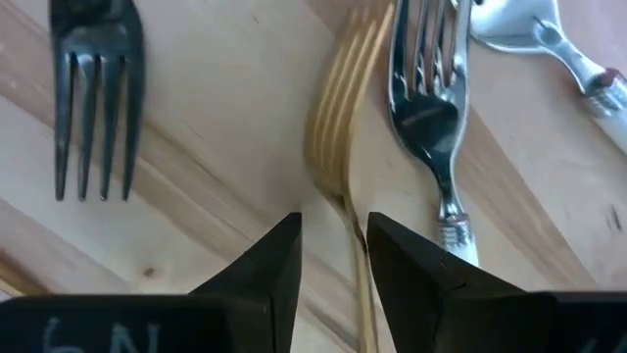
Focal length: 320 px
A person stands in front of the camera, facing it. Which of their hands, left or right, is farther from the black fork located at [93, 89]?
left

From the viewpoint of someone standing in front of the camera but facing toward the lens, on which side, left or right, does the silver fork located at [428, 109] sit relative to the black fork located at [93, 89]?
left

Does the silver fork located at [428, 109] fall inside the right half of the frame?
yes

